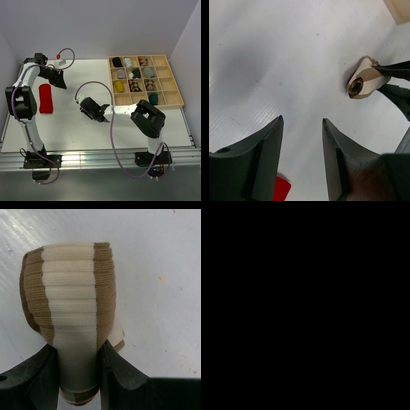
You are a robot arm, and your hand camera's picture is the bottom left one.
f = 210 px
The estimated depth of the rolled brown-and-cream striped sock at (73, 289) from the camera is 9.9 centimetres.
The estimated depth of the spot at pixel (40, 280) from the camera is 9.8 centimetres.
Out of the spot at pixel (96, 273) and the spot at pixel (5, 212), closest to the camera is the spot at pixel (96, 273).
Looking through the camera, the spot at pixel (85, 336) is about 10.6 centimetres away.
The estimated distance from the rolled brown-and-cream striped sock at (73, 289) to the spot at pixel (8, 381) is 4.9 centimetres.
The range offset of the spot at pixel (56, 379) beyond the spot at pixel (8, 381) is 4.1 centimetres.
